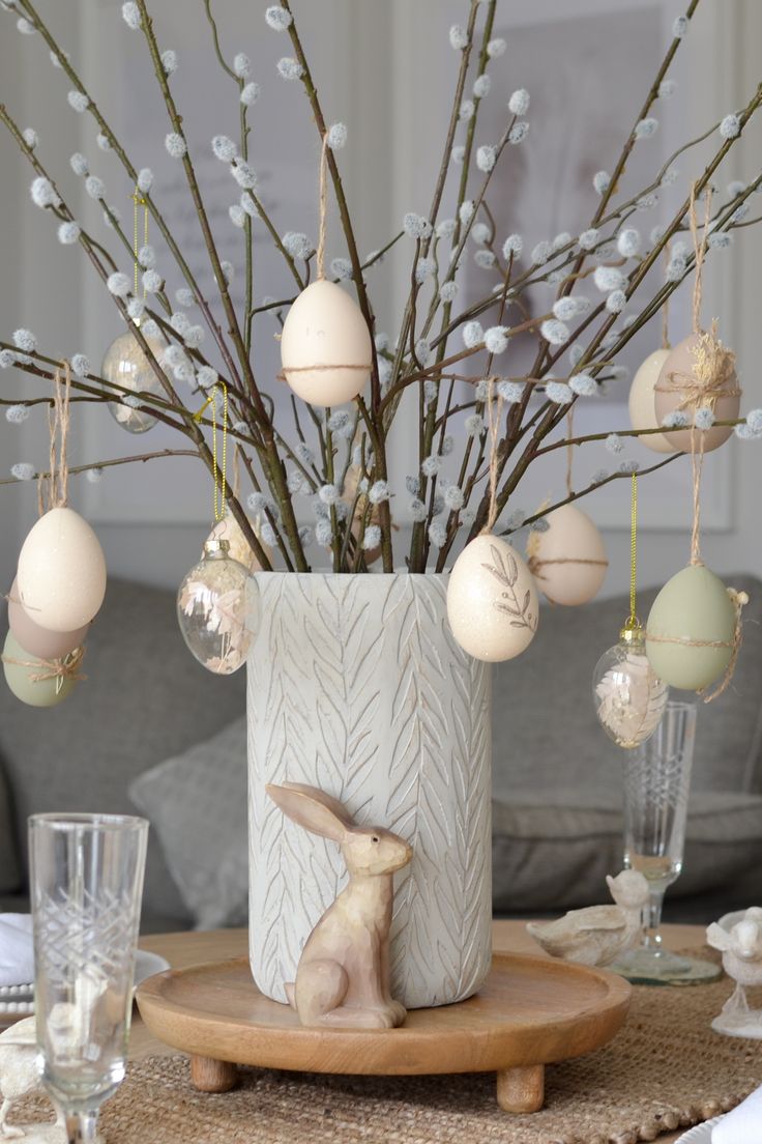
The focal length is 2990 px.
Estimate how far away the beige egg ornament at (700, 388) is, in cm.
151.5
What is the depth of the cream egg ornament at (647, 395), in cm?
163.0
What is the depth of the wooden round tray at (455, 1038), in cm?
147.5
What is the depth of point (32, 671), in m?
1.587
